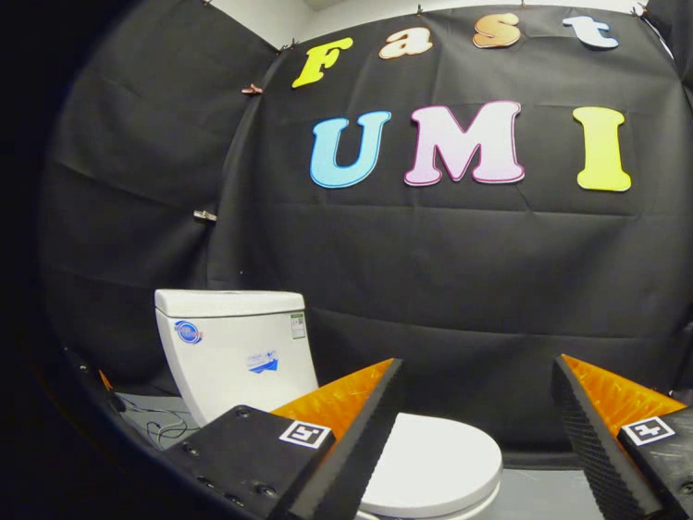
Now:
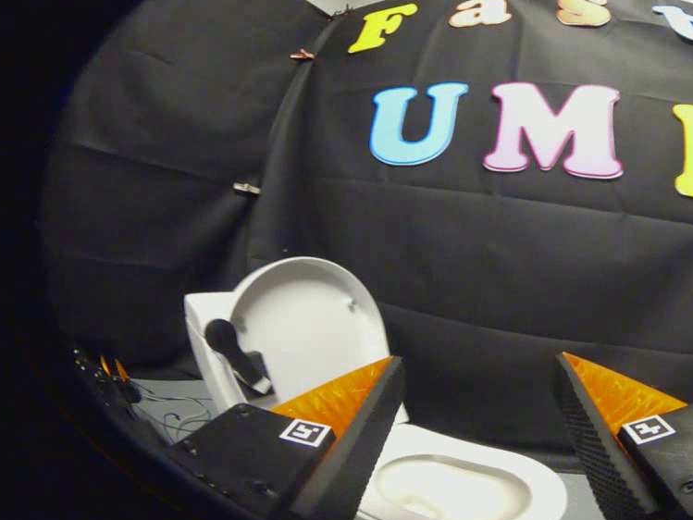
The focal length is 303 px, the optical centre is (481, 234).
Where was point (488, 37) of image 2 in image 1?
[411, 66]
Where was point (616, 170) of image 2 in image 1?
[519, 174]
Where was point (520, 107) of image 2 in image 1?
[434, 128]
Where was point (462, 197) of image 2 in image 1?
[387, 211]
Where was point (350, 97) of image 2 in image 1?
[293, 129]
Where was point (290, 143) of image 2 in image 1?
[243, 173]
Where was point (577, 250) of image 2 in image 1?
[489, 248]
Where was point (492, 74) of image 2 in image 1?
[413, 100]
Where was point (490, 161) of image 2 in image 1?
[410, 177]
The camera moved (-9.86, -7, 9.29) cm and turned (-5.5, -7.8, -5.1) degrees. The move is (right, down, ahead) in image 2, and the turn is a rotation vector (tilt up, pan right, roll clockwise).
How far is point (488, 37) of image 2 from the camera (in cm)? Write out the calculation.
Same point in image 1: (411, 66)
Lens distortion: too large to triangulate
Depth: about 84.6 cm
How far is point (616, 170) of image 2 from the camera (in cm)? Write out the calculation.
Same point in image 1: (519, 174)
Lens distortion: too large to triangulate
Depth: about 68.8 cm
